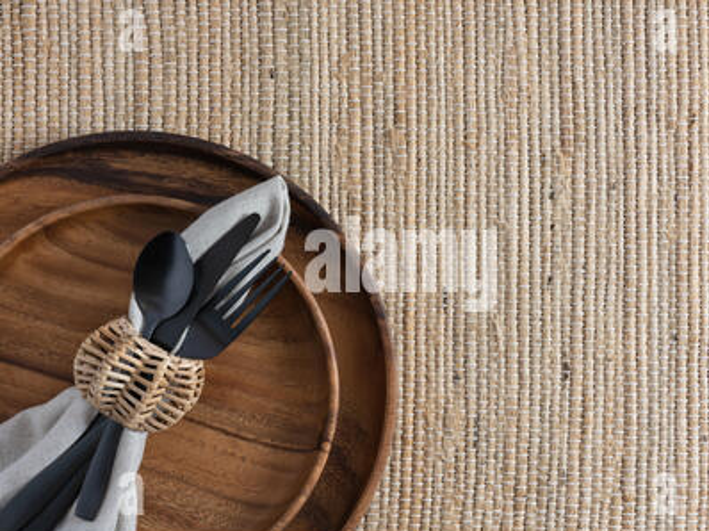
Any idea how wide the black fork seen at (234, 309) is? About 3.1 cm
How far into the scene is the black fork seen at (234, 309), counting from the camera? About 63.2 cm
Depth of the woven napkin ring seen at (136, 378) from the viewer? About 59.5 cm
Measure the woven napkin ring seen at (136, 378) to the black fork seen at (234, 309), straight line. About 7.9 cm
